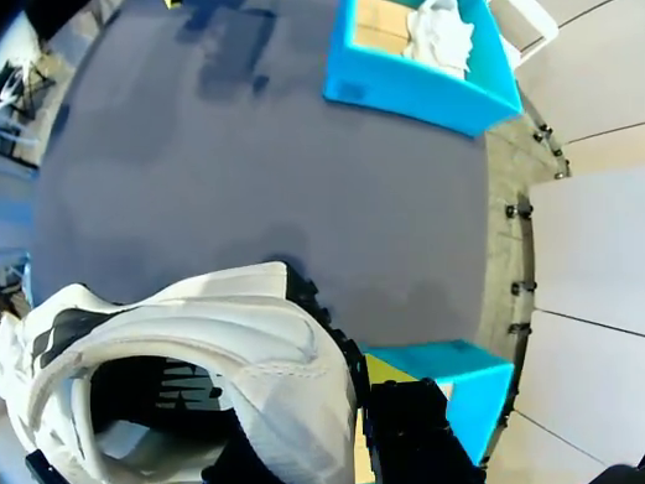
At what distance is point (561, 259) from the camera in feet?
3.43

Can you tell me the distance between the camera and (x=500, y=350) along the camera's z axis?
134.4 centimetres

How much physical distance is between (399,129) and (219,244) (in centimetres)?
34.5

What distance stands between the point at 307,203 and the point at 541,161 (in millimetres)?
2094

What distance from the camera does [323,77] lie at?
1.275ft

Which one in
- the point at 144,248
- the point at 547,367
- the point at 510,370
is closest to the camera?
the point at 510,370

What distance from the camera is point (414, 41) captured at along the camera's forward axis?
37.4cm

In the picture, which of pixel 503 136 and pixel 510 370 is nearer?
pixel 510 370

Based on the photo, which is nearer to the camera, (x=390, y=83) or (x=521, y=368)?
(x=390, y=83)

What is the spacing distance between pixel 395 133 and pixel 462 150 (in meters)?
0.14

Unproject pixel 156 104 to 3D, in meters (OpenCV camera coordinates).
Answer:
(-0.296, -0.245, 0.344)

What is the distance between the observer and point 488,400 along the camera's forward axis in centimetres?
30.7

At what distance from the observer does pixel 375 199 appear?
398 millimetres

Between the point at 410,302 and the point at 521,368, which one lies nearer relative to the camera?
the point at 410,302

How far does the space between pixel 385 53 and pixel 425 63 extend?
0.17 metres

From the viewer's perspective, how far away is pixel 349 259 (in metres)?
0.39

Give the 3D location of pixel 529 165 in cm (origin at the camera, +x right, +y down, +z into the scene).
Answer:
(147.8, -59.8, 139.8)

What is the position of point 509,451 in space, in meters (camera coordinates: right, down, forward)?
(1.427, 1.623, 1.123)

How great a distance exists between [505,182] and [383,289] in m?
1.51

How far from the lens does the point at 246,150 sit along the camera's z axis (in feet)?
1.21

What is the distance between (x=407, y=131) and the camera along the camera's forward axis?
1.343ft

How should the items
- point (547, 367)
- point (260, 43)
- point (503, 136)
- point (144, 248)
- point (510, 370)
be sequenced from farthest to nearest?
1. point (503, 136)
2. point (547, 367)
3. point (260, 43)
4. point (144, 248)
5. point (510, 370)

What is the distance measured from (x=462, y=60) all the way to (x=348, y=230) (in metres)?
0.37
